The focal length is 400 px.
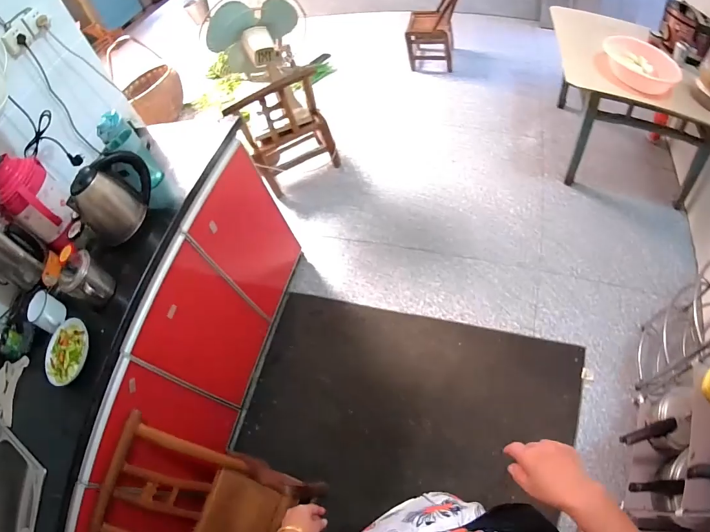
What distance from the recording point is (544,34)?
209.1 centimetres

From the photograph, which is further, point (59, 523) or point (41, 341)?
point (41, 341)

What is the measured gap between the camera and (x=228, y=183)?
1075 mm

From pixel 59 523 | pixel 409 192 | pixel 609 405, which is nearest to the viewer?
pixel 59 523

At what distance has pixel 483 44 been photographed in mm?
2072

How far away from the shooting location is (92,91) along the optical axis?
3.142 feet

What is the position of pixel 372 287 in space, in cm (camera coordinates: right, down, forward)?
(6.5, 7.9, 145.3)

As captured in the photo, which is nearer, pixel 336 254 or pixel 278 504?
pixel 278 504

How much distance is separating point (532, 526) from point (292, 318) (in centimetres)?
115.7

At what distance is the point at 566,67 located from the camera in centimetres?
109.5

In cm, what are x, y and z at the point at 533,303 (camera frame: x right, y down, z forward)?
(63.7, 12.8, 130.9)

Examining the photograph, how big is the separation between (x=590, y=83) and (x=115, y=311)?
1529 millimetres

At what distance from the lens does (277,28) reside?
1.24 metres

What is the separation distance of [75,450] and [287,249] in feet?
3.31

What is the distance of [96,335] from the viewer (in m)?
0.74

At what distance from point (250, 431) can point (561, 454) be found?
1.13 meters

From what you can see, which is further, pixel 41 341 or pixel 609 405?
pixel 609 405

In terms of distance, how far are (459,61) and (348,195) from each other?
110.5 cm

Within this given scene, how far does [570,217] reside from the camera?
143.9cm

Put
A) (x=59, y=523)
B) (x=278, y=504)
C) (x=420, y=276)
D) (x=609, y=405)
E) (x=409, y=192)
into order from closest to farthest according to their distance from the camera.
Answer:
(x=59, y=523)
(x=278, y=504)
(x=609, y=405)
(x=420, y=276)
(x=409, y=192)

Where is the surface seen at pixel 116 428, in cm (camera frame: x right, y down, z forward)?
(-56.5, 37.0, 74.9)

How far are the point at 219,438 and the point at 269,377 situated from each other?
0.28 m

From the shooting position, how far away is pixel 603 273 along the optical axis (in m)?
1.30
